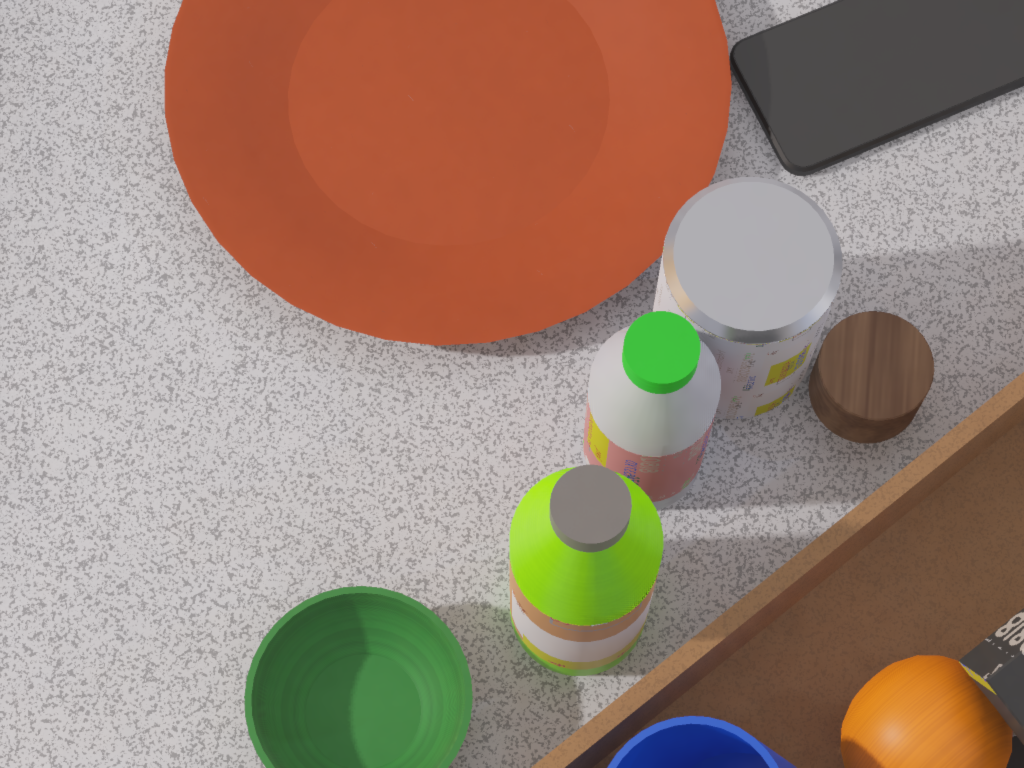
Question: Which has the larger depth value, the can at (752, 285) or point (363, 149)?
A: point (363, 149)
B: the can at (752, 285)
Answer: A

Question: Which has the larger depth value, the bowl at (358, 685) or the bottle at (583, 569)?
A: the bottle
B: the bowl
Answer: B

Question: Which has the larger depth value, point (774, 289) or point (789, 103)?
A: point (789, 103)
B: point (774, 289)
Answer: A

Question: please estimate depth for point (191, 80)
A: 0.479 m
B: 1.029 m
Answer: B

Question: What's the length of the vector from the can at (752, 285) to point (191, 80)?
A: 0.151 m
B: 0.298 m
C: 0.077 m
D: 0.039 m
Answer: B

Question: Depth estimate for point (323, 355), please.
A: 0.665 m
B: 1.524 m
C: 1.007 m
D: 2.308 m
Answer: C

